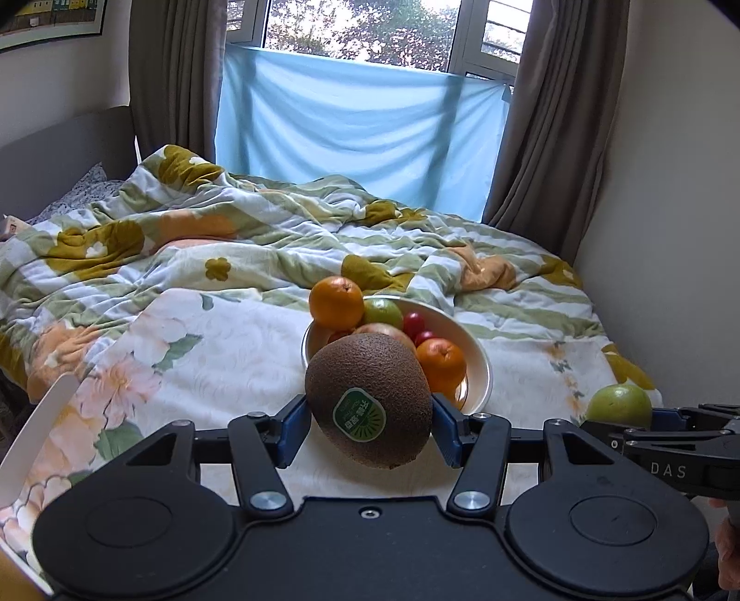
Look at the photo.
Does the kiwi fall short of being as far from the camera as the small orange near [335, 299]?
Yes.
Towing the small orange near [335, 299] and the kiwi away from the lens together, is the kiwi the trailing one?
Yes.
